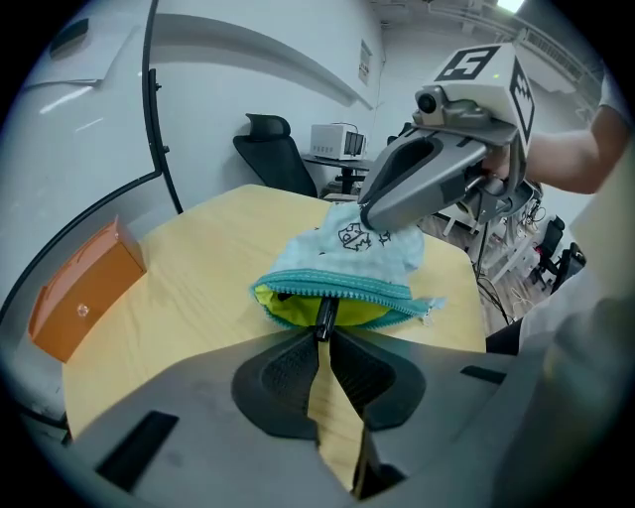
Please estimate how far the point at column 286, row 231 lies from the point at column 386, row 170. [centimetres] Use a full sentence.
Measured point to point, the point at column 286, row 231 and the point at column 386, row 170 are 17.5 cm apart.
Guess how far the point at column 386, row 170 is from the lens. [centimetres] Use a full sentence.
The distance from the camera to the point at column 386, row 170 is 10.9 cm.
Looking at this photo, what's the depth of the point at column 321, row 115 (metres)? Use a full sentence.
The estimated depth of the point at column 321, row 115 from the camera is 1.125 m.
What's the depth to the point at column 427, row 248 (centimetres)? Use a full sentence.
Along the camera's viewing axis, the point at column 427, row 248 is 22.4 cm out.
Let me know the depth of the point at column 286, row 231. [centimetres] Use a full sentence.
Relative to the camera, the point at column 286, row 231 sits at a depth of 24.1 cm.
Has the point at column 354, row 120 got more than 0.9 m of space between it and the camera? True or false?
true
